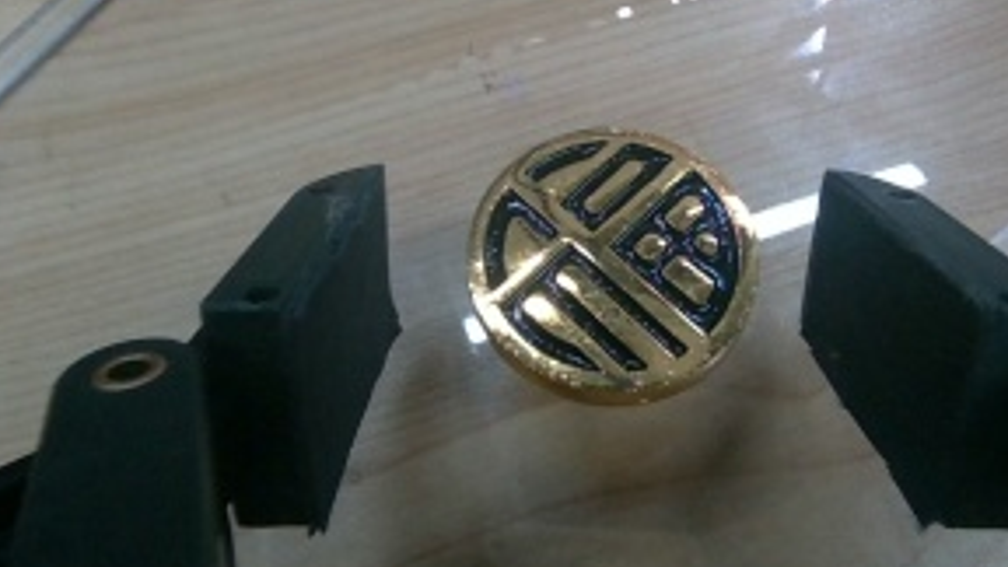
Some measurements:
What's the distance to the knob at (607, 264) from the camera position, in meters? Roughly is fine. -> 0.09 meters.
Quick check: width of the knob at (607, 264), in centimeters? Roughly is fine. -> 3 centimeters.
